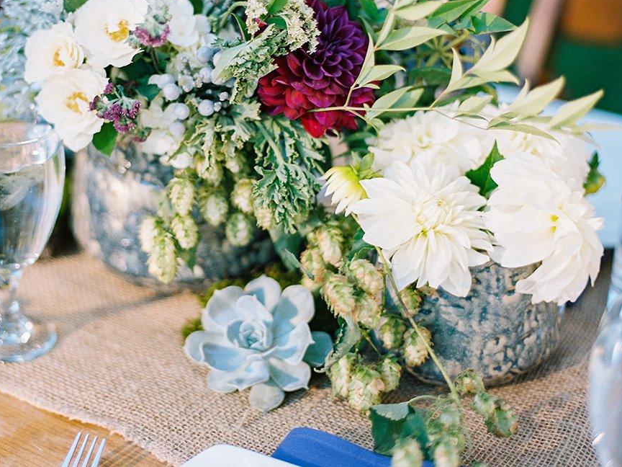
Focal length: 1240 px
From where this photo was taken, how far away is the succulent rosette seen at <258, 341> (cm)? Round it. 80 cm.
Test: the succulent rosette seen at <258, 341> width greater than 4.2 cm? Yes.
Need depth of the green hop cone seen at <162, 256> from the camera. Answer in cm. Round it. 81 cm.
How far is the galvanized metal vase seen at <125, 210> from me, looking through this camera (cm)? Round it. 87 cm.
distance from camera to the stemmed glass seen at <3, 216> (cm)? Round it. 80 cm.
